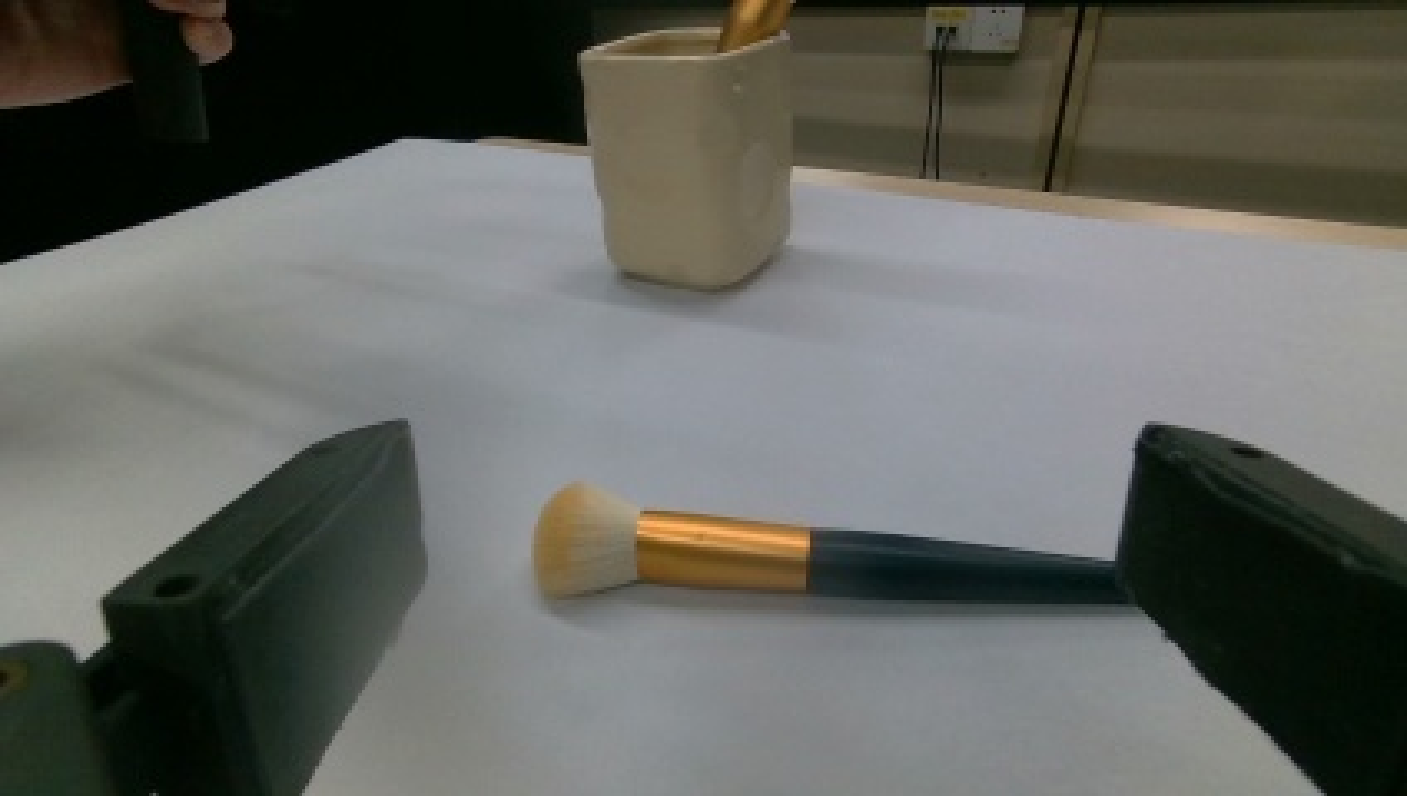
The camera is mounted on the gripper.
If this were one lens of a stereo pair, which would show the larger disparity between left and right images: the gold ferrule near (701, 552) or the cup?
the gold ferrule

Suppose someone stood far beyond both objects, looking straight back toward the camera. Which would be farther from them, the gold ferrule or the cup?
the gold ferrule

